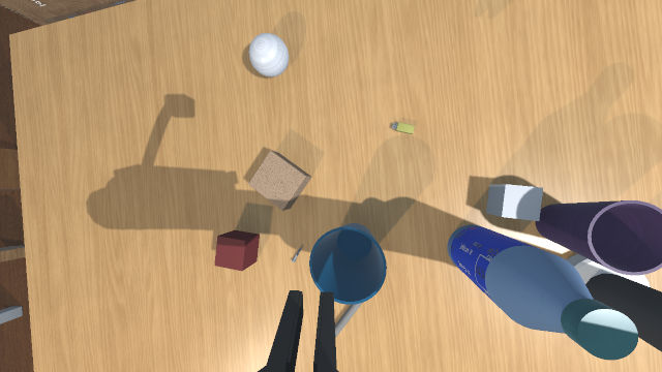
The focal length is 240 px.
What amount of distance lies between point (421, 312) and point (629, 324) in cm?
23.1

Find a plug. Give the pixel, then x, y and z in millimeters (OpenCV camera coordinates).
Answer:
[403, 127], at (103, -83, 336)

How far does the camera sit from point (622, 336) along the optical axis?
13.8 centimetres

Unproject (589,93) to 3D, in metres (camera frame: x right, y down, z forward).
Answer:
(0.330, -0.118, 0.303)

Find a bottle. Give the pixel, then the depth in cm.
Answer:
(540,290), 17.2 cm

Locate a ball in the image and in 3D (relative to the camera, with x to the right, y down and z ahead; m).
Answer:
[268,55], at (-0.086, -0.179, 0.325)

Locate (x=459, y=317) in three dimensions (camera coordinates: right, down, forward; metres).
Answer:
(0.180, 0.184, 0.331)

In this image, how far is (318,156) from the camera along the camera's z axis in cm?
36.6

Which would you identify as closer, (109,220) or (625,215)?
(625,215)

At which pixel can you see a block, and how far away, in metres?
[237,250], 0.342 metres

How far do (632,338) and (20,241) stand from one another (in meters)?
2.20

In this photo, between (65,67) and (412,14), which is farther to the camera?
(65,67)

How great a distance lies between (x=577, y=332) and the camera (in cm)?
14.2

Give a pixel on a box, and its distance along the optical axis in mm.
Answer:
(279, 180), 340 mm

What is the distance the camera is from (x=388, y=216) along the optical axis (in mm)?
348

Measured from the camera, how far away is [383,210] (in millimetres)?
349

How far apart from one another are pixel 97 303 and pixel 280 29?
0.59 metres

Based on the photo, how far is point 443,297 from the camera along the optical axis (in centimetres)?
33.5

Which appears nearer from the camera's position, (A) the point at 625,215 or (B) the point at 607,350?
(B) the point at 607,350

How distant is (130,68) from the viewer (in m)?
0.43

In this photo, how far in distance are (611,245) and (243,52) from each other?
0.55 meters

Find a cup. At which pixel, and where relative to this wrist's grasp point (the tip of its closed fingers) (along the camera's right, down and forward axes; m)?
(349, 264), offset (0.036, 0.053, 0.221)

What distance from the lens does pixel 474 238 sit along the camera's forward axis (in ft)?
0.90
